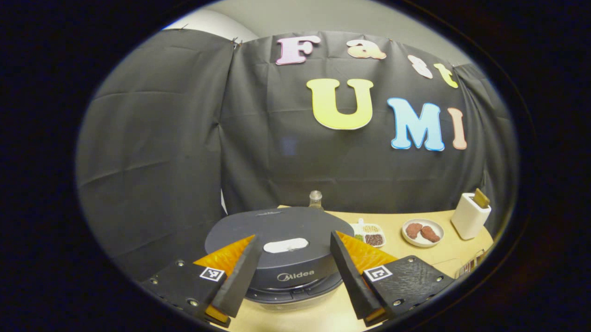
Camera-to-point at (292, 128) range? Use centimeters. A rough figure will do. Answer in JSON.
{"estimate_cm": 72}
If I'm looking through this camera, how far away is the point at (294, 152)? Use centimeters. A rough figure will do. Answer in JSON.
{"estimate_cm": 73}
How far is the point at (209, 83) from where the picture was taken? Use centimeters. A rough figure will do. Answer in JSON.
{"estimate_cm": 68}
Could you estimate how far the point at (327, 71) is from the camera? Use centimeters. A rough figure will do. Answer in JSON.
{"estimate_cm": 66}
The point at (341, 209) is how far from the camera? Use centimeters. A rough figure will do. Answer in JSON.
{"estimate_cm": 69}
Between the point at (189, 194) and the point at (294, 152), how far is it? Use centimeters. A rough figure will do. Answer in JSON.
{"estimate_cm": 62}
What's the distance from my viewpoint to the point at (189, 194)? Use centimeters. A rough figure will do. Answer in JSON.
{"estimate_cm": 63}
